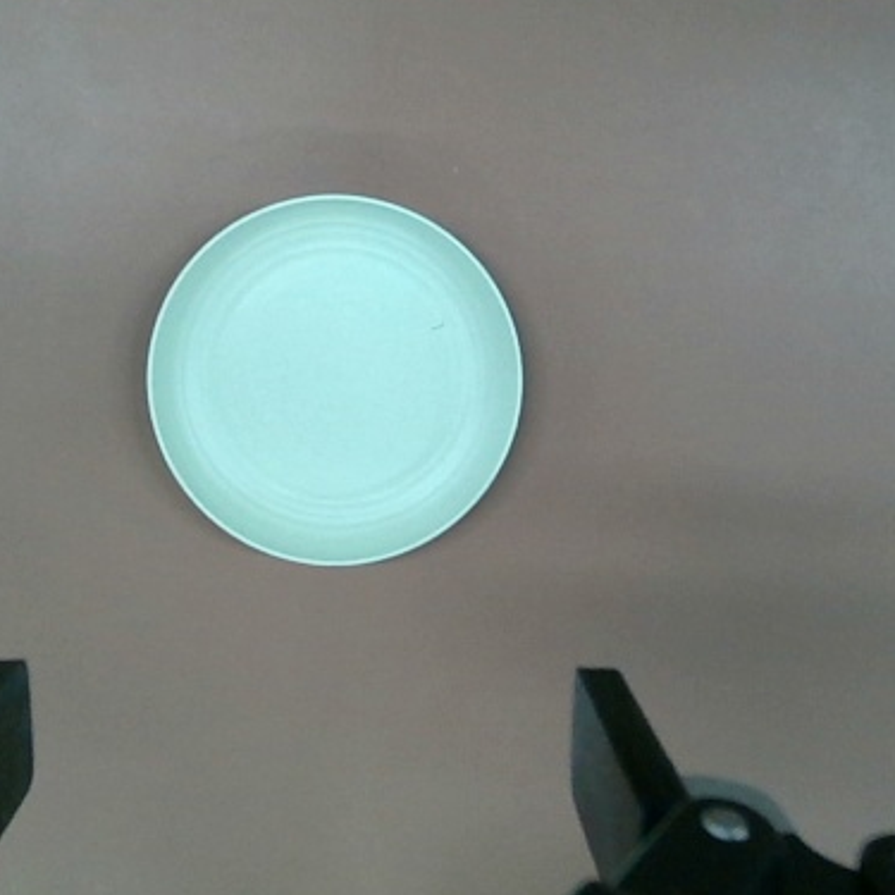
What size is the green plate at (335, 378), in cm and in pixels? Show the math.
True size ≈ 23.0 cm
Edge pixels: (146, 381), (523, 381)
Size in the image = 523 - 146 = 377 px
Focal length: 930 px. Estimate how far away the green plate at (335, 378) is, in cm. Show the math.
Depth = focal length × true size / size in the image = 930 × 23.0 / 377 = 56.7 cm
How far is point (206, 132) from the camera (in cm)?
56.7
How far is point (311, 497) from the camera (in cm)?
58.3
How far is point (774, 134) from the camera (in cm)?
56.2
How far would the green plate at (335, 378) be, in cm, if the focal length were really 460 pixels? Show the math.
Depth = focal length × true size / size in the image = 460 × 23.0 / 377 = 28.1 cm
